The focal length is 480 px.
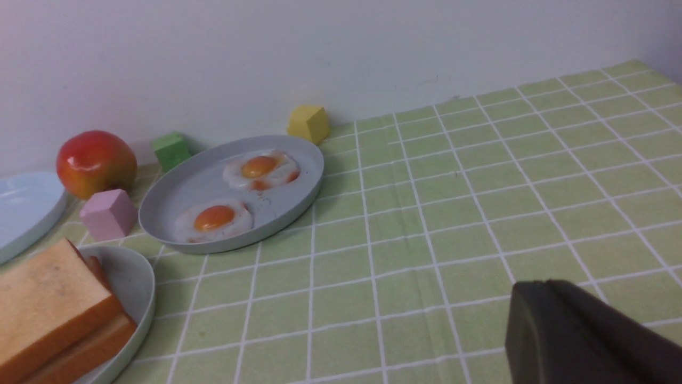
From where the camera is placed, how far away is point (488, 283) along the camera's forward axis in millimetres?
336

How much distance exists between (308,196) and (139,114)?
0.873ft

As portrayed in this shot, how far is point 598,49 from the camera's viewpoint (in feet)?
1.80

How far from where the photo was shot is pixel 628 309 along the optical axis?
0.30 m

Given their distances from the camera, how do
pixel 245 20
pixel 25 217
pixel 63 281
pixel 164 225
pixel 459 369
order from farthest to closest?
pixel 25 217 → pixel 245 20 → pixel 164 225 → pixel 63 281 → pixel 459 369

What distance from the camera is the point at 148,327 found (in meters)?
0.36

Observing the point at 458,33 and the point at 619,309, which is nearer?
the point at 619,309

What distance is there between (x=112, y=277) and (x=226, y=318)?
0.13m

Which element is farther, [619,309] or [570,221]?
[570,221]

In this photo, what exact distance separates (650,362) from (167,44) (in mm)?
546

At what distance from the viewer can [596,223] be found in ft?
1.19

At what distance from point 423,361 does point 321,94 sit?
35.6cm

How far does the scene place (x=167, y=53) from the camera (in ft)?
1.74

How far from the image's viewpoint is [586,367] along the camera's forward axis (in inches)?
3.22

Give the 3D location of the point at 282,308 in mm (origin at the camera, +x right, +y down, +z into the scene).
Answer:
(-51, 79, 358)

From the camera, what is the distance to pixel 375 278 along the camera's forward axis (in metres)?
0.36

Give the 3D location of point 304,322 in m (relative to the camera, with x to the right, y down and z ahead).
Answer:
(-0.033, 0.086, 0.341)

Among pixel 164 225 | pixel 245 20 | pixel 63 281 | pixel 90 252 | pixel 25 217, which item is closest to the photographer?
pixel 63 281

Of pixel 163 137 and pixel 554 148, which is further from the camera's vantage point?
pixel 163 137

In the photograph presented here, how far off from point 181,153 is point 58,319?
0.880 feet

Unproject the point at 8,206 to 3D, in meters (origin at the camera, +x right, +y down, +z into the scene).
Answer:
(-0.411, 0.007, 0.581)

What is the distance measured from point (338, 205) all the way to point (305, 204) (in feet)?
0.10

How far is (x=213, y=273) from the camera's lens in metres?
0.41
